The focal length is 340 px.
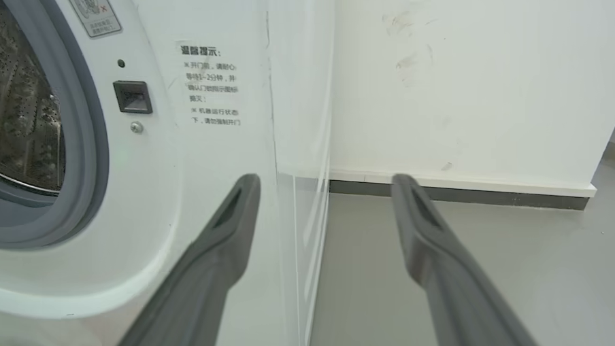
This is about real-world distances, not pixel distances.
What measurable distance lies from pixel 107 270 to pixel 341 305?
435mm

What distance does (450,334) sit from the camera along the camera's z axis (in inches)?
2.70

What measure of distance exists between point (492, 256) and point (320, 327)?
0.428 metres

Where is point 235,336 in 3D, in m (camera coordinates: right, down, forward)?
(-0.070, 0.160, 0.333)

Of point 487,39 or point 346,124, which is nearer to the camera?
point 487,39

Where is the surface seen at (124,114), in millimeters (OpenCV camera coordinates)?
(-129, -41, 238)

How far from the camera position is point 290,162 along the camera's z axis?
25.8cm

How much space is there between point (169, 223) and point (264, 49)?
169 millimetres

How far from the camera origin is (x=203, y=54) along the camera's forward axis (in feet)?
0.608

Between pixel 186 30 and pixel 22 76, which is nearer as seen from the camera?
pixel 186 30

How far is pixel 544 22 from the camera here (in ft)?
2.140

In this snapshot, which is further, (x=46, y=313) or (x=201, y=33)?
(x=46, y=313)

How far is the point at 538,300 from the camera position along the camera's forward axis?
0.639 metres

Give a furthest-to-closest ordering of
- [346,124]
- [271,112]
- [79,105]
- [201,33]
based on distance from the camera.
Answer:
1. [346,124]
2. [79,105]
3. [271,112]
4. [201,33]

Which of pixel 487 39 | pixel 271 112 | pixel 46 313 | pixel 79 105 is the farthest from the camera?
pixel 487 39

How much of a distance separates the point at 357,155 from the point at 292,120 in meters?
0.647

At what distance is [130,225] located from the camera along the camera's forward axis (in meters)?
0.297

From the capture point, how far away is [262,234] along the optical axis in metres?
0.254

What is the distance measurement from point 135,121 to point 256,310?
0.621ft

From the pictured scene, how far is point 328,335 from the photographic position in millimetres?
594

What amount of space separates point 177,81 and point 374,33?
629 millimetres

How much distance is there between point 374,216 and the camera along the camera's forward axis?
86.6cm

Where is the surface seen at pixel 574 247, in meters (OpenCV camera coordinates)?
(0.624, 0.176, 0.750)
